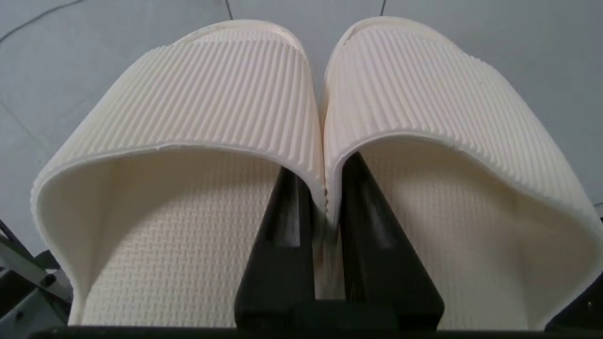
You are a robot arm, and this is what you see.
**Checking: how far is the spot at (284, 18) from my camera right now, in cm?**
47.2 cm

